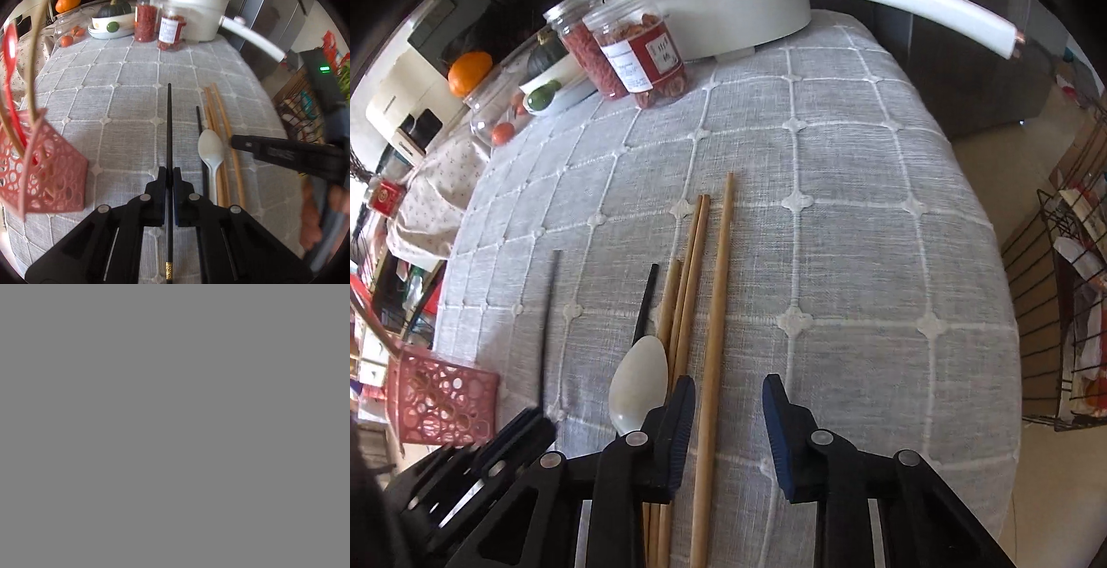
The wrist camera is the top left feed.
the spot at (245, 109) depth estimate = 21.8 cm
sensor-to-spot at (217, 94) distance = 22.0 cm
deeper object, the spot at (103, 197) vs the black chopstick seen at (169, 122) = the black chopstick seen at (169, 122)
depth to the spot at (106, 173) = 14.1 cm
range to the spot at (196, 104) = 20.5 cm
